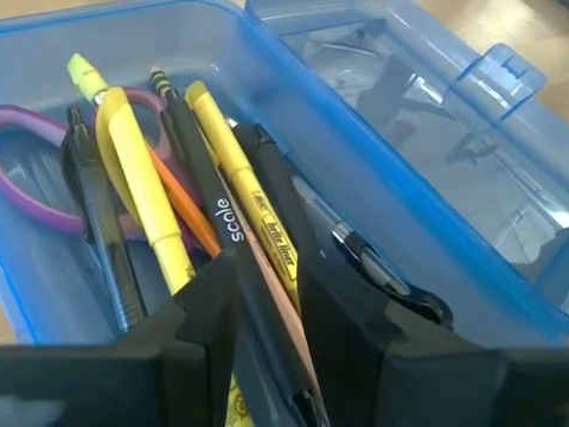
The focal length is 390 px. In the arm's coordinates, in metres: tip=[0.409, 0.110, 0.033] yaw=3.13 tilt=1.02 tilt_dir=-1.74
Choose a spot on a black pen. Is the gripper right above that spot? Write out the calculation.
Black pen: at (295, 387)
Going straight down, the gripper lands at: (252, 300)
Error right in the picture ≈ 0.011 m
Error up in the picture ≈ -0.025 m
Picture right, in the arm's axes = (cos(yaw), sin(yaw)) = (cos(3.13), sin(3.13)) = (-1.000, 0.012)
Picture up, in the arm's axes = (-sin(yaw), cos(yaw)) = (-0.012, -1.000)
Move = error right * picture right + error up * picture up = 0.011 * (-1.000, 0.012) + (-0.025) * (-0.012, -1.000) = (-0.011, 0.025) m
Goal = tip + move = (0.409, 0.110) + (-0.011, 0.025) = (0.398, 0.135) m
Length of the move = sqrt((-0.011)^2 + 0.025^2) = 0.027 m
Lined up (within 0.02 m)? 0.027 >= 0.02, so no
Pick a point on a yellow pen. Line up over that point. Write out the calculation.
Yellow pen: at (235, 164)
Going straight down, the gripper lands at: (252, 300)
Error right in the picture ≈ -0.005 m
Error up in the picture ≈ 0.060 m
Picture right, in the arm's axes = (cos(yaw), sin(yaw)) = (cos(3.13), sin(3.13)) = (-1.000, 0.012)
Picture up, in the arm's axes = (-sin(yaw), cos(yaw)) = (-0.012, -1.000)
Move = error right * picture right + error up * picture up = -0.005 * (-1.000, 0.012) + 0.060 * (-0.012, -1.000) = (0.004, -0.060) m
Goal = tip + move = (0.409, 0.110) + (0.004, -0.060) = (0.413, 0.050) m
Length of the move = sqrt(0.004^2 + (-0.060)^2) = 0.060 m
Lined up before moving (within 0.02 m)? 0.060 >= 0.02, so no
